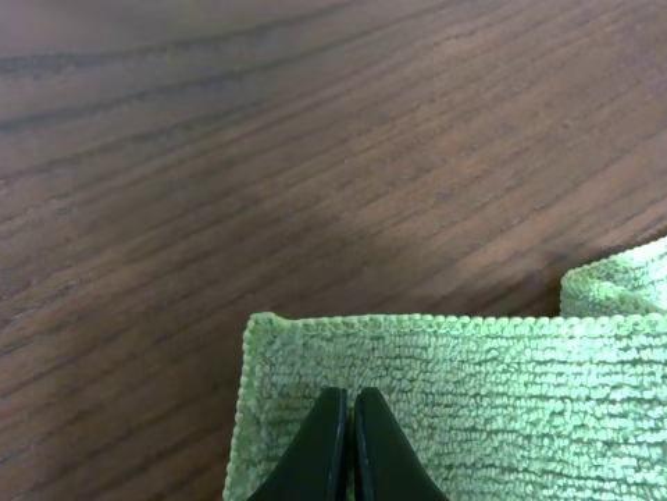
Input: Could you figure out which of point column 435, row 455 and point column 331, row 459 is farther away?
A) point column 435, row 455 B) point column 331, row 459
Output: A) point column 435, row 455
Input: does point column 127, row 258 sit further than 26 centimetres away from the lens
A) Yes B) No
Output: B) No
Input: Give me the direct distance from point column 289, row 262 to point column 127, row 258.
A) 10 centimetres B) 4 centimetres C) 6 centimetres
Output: B) 4 centimetres
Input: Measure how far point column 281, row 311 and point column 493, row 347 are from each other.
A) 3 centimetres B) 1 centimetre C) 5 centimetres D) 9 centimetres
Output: C) 5 centimetres
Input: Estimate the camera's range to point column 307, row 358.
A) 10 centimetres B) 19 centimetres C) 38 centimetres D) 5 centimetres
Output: A) 10 centimetres
